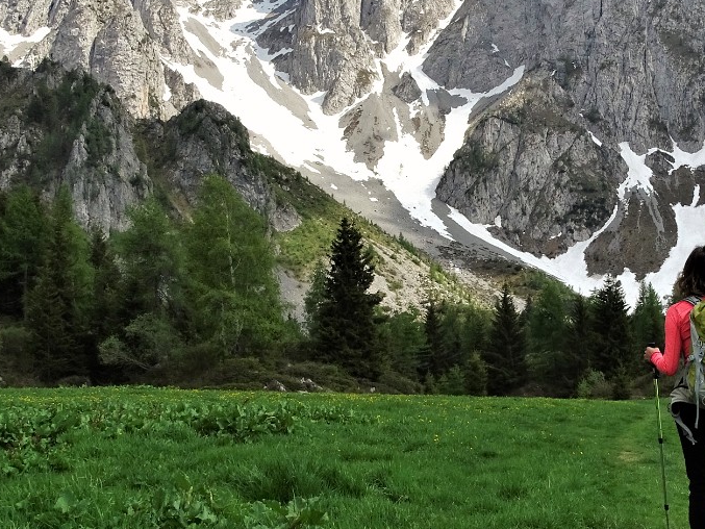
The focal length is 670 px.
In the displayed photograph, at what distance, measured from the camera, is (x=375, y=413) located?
20.5 m

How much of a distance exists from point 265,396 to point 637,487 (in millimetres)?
18061

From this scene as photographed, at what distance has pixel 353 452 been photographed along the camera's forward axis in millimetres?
13556

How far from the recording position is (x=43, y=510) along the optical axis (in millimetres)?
8462

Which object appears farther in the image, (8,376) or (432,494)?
(8,376)

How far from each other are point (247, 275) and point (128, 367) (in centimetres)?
1191

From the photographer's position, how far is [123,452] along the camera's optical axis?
40.5ft

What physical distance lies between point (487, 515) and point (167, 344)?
4648 cm

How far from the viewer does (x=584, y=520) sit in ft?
32.9

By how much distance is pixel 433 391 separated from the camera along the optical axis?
239 ft

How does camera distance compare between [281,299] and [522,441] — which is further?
[281,299]

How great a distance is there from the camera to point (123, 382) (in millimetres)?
54698

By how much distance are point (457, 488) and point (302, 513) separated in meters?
4.50

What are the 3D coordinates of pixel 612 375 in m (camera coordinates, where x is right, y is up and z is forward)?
(30.31, -12.98, 74.00)

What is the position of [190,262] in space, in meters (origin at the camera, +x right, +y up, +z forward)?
(-12.18, 0.00, 55.62)

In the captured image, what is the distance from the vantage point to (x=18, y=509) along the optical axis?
8.58 meters

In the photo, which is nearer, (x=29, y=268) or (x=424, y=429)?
(x=424, y=429)

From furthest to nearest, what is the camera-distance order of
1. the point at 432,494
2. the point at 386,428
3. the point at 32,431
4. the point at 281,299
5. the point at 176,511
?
1. the point at 281,299
2. the point at 386,428
3. the point at 32,431
4. the point at 432,494
5. the point at 176,511

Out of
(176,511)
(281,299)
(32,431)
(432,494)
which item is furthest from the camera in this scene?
(281,299)

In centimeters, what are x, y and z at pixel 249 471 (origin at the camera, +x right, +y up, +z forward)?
(-151, -322, 1078)

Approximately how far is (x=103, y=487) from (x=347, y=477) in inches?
134

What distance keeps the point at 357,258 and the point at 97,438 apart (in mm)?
46748

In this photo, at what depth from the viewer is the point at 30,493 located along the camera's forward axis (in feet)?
30.5
